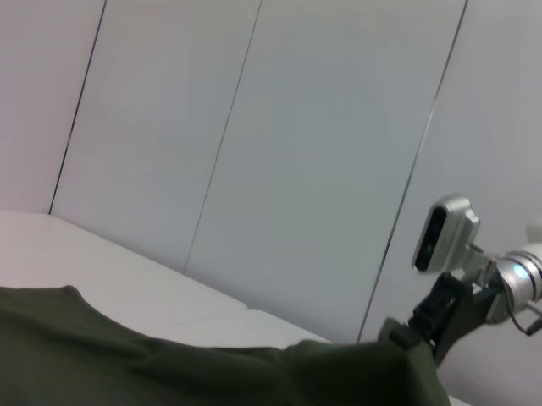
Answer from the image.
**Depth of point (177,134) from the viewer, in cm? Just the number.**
106.4

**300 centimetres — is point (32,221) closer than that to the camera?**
yes

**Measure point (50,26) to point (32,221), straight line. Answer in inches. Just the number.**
15.5

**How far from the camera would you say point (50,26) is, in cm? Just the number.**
104.1

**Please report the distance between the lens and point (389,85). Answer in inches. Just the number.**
35.3

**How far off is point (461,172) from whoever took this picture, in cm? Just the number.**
84.1

